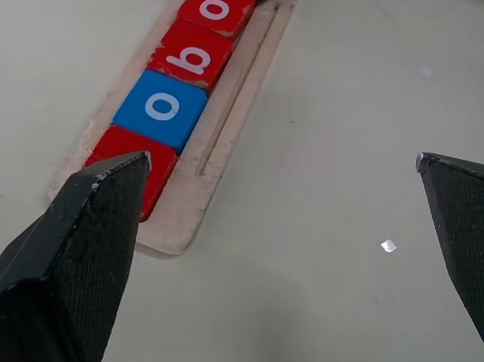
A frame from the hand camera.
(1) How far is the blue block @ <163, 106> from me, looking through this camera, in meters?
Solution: 0.168
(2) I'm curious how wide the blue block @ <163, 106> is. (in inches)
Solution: 1.2
